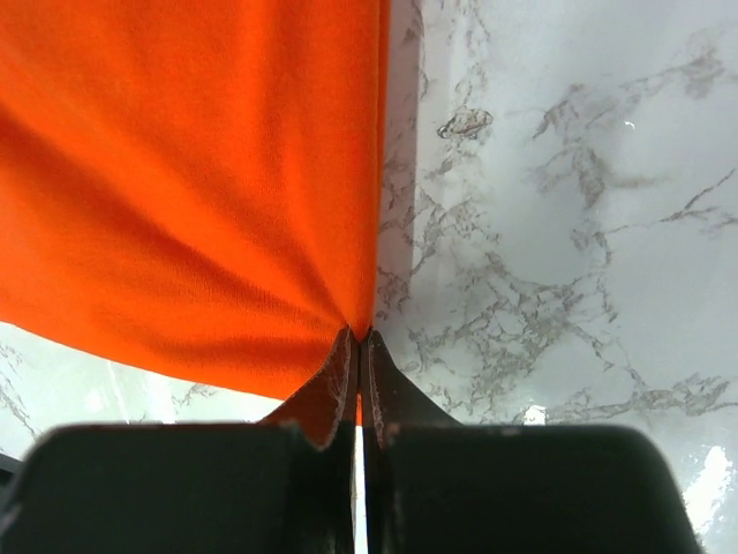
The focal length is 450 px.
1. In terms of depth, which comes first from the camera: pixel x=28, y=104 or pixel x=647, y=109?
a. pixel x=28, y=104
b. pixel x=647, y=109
b
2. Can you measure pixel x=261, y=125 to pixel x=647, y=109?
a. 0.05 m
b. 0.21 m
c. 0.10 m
c
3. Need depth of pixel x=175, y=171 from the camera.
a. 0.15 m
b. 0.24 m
a
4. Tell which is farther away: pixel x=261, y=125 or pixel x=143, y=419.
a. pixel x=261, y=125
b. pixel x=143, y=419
b
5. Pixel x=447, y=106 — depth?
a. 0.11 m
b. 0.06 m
a
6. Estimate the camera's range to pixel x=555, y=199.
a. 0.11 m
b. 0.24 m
a
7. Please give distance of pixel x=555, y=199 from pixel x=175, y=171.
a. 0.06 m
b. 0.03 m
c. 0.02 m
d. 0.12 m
d
